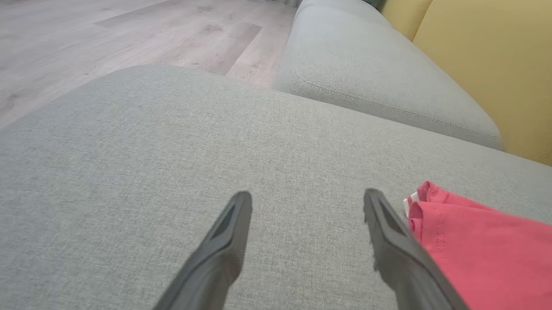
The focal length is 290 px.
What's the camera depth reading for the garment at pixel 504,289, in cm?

About 16.2 cm.

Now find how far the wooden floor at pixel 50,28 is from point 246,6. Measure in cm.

About 185.2 cm.

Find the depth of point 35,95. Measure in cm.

About 95.3 cm.

